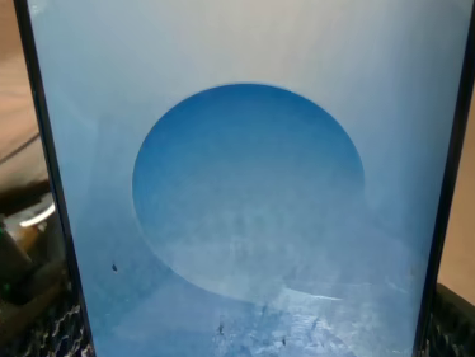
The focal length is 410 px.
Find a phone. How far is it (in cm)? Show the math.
Location: (252, 56)
Opposite edges: (47, 157), (457, 157)
Span in pixels = 457 - 47 = 410 px
True span ≈ 7.3 cm
Distance from the camera = focal length * true span / span in pixels = 410 * 7.3 / 410 = 7.3 cm
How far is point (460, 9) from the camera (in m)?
0.064
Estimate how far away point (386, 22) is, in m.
0.065
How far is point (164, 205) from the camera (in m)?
0.077
